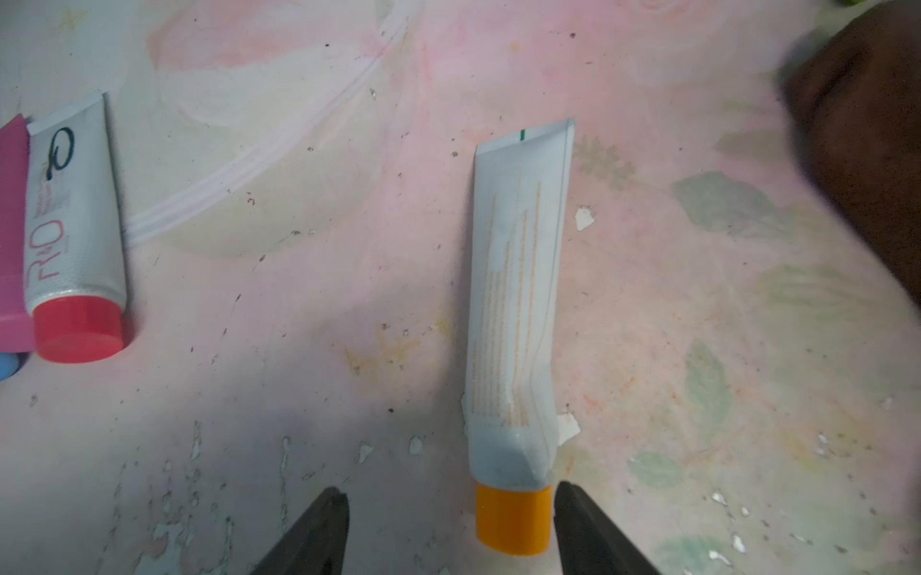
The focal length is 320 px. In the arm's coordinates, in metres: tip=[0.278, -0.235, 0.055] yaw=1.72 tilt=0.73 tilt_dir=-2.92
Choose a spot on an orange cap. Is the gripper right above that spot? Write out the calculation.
Orange cap: pixel (513, 519)
Spot straight below the gripper: (459, 455)
Error right in the picture ~ 0.019 m
Error up in the picture ~ -0.015 m
Picture right, in the arm's axes = (cos(yaw), sin(yaw)) = (cos(1.72), sin(1.72)) = (-0.149, 0.989)
Picture up, in the arm's axes = (-sin(yaw), cos(yaw)) = (-0.989, -0.149)
Move = error right * picture right + error up * picture up = 0.019 * (-0.149, 0.989) + (-0.015) * (-0.989, -0.149) = (0.012, 0.021) m
Goal = tip + move = (0.278, -0.235) + (0.012, 0.021) = (0.290, -0.214) m
Distance to move = sqrt(0.012**2 + 0.021**2) = 0.024 m
Lined up (within 0.02 m)? 0.024 >= 0.02, so no
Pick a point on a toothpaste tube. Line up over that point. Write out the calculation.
Toothpaste tube: pixel (518, 298)
Spot straight below the gripper: (459, 455)
Error right in the picture ~ 0.024 m
Error up in the picture ~ 0.057 m
Picture right, in the arm's axes = (cos(yaw), sin(yaw)) = (cos(1.72), sin(1.72)) = (-0.149, 0.989)
Picture up, in the arm's axes = (-sin(yaw), cos(yaw)) = (-0.989, -0.149)
Move = error right * picture right + error up * picture up = 0.024 * (-0.149, 0.989) + 0.057 * (-0.989, -0.149) = (-0.060, 0.015) m
Goal = tip + move = (0.278, -0.235) + (-0.060, 0.015) = (0.218, -0.220) m
Distance to move = sqrt((-0.060)**2 + 0.015**2) = 0.062 m
Lined up before moving (within 0.02 m)? 0.062 >= 0.02, so no
